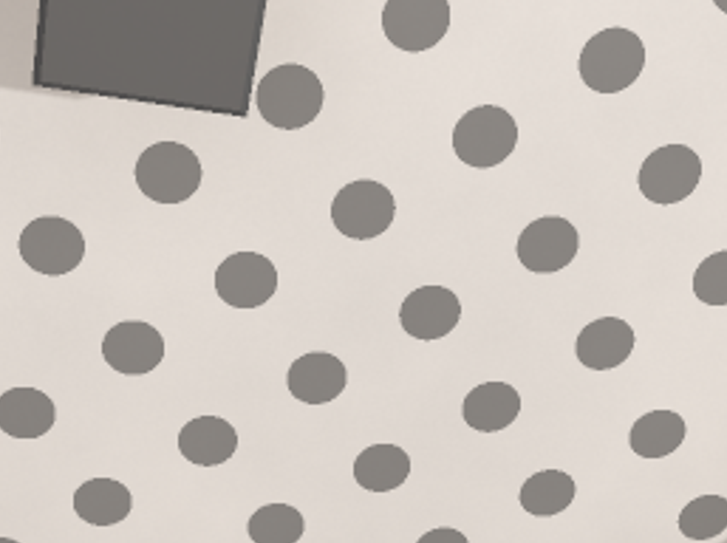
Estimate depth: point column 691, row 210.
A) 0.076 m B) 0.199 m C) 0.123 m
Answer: B)
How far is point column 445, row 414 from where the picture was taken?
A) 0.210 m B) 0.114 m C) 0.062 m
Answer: A)
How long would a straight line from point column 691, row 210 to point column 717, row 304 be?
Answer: 0.019 m
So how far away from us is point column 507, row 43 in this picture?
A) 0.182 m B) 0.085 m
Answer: A)
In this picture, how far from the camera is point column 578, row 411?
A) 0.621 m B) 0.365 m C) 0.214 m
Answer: C)
